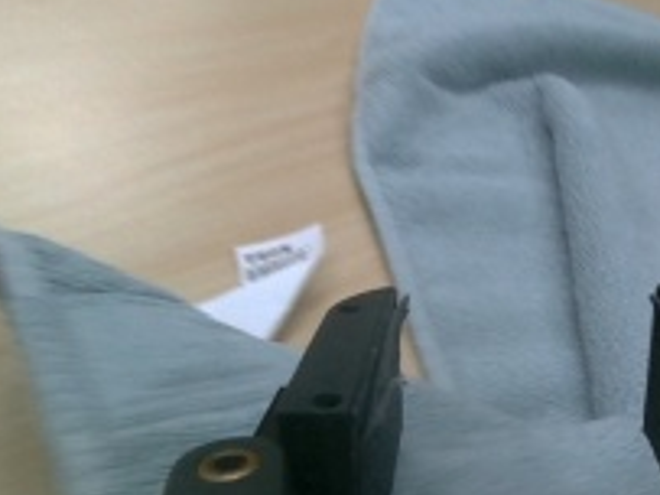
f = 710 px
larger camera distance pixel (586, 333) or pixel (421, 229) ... pixel (421, 229)
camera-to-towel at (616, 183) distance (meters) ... 0.294
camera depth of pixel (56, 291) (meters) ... 0.183
